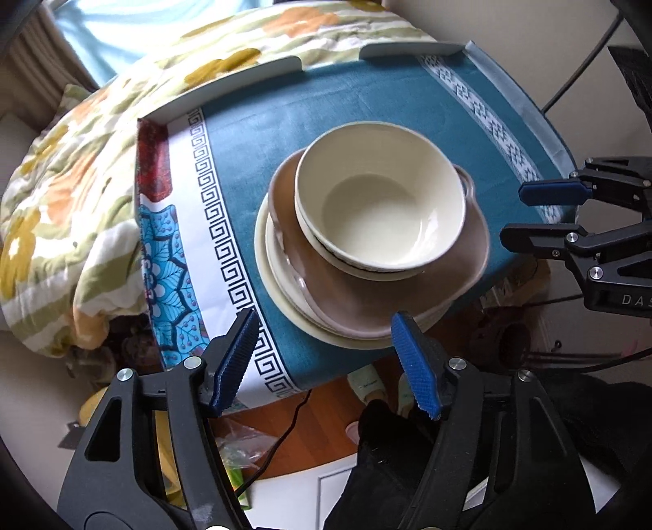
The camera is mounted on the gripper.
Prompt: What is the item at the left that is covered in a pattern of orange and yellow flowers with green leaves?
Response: Floral bedding

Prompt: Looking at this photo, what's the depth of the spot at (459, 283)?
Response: roughly 148 millimeters

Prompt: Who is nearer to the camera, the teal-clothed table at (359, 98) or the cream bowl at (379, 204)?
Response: the cream bowl

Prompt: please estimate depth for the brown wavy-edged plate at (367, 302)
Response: roughly 157 millimeters

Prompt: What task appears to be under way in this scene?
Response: Dishes appear to be being stacked or unstacked with robotic grippers.

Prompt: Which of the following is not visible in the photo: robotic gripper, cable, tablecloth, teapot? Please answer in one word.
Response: Teapot

